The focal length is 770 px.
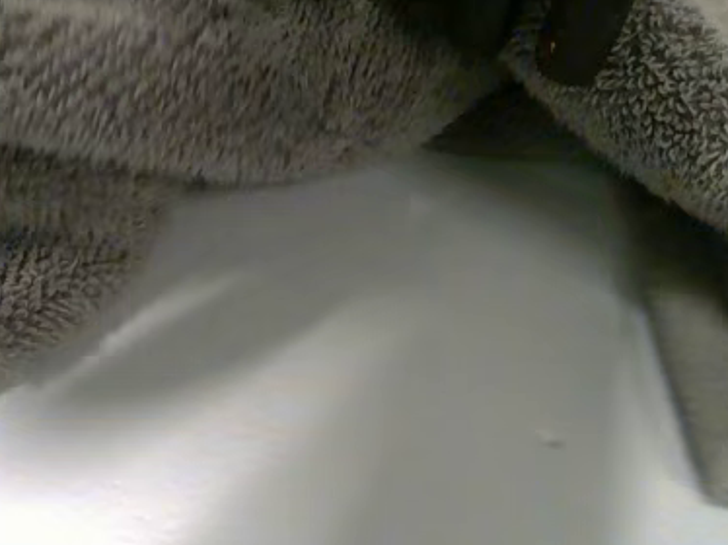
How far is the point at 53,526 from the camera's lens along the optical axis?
11.9 cm

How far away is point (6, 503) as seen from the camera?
0.120 m

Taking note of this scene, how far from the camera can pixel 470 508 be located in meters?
0.132

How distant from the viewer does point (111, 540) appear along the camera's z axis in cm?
11.9

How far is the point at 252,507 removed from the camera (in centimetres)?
12.6
